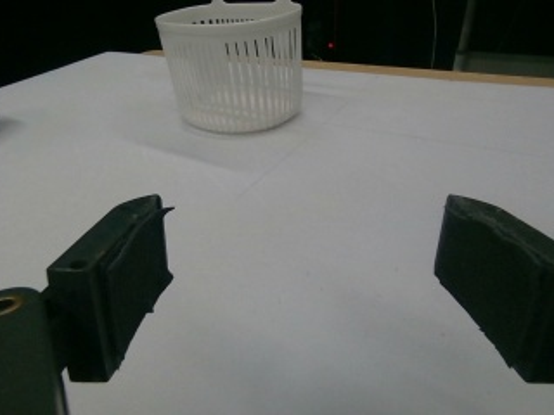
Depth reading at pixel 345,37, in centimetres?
Maybe 167.0 centimeters.
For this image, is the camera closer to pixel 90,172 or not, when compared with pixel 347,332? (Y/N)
N.
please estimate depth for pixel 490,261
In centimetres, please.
About 8.0 centimeters from the camera.
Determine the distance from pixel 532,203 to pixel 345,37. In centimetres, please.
My estimate is 163.4 centimeters.
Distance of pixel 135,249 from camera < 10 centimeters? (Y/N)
Y.
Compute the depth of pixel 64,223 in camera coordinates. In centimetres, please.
It's roughly 25.0 centimeters from the lens.
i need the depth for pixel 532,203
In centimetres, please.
Depth: 22.8 centimeters.
